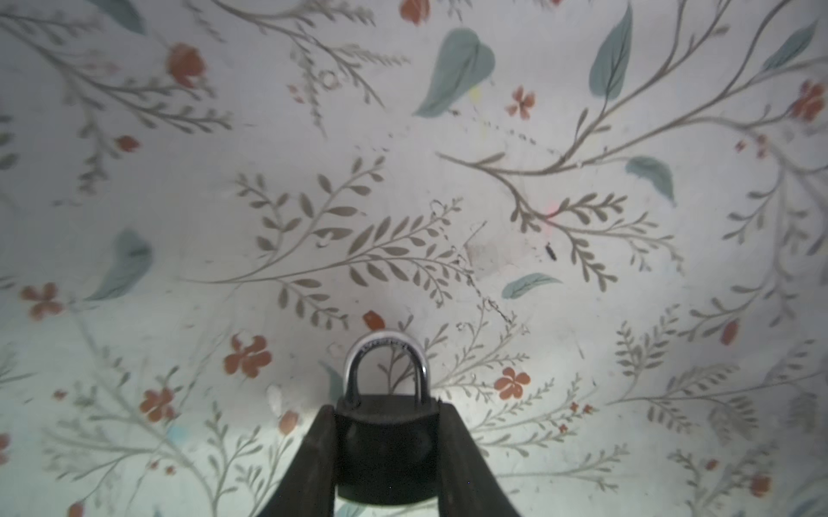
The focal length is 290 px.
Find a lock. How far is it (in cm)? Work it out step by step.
Pixel: (386, 426)
Opposite edges: (336, 416), (437, 418)
Size in the image = sqrt((437 - 336)**2 + (418 - 416)**2) = 101 px
Real size ~ 3.1 cm
Distance = focal length * real size / size in the image = 290 * 3.1 / 101 = 8.9 cm
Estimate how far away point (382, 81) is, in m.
0.101
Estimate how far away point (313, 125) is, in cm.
10.0
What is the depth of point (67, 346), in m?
0.100
